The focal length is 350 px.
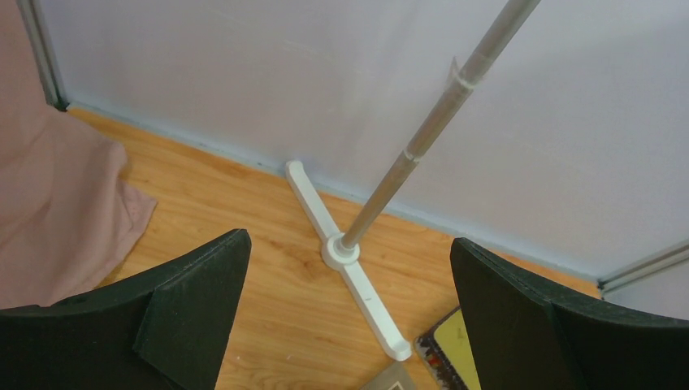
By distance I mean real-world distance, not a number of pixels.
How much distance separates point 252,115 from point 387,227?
0.312 meters

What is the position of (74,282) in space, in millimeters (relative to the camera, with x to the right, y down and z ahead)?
(-298, 90, 373)

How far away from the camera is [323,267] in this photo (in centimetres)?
56.1

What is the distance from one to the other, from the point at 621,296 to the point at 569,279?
0.139 metres

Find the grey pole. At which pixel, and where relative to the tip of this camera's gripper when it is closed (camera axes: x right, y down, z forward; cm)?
(439, 122), offset (8.8, -9.4, 19.7)

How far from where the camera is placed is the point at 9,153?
0.300 m

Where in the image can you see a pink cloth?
(49, 203)

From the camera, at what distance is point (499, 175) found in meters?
0.618

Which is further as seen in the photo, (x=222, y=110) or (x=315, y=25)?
(x=222, y=110)

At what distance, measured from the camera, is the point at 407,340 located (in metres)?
0.544

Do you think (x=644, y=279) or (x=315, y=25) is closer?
(x=315, y=25)

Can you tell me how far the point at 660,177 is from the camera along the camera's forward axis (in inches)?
23.19

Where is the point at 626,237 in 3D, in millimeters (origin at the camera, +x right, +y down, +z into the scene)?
(573, 81, 719)

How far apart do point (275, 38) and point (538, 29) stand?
1.101 feet

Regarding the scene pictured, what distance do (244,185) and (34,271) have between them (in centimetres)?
29.3

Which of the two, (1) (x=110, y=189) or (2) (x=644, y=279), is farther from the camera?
(2) (x=644, y=279)

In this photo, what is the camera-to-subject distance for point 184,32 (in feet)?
1.544

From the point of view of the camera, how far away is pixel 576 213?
67.4 cm

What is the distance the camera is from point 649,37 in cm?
42.7
